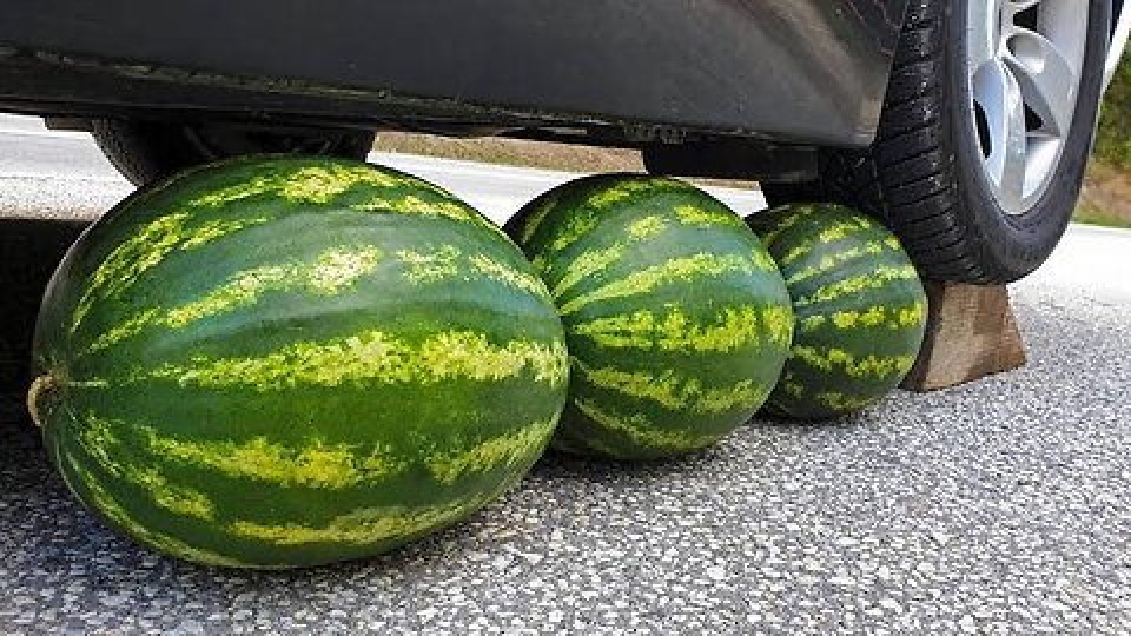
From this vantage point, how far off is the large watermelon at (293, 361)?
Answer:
approximately 1.32 metres
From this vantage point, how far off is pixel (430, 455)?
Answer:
approximately 1.35 metres
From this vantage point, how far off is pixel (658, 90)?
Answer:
approximately 1.60 metres
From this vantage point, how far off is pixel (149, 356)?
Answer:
approximately 1.31 metres
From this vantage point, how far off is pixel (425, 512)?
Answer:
approximately 1.37 metres
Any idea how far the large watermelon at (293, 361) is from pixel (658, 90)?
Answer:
approximately 0.44 metres
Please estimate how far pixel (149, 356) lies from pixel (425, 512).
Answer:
approximately 0.22 metres
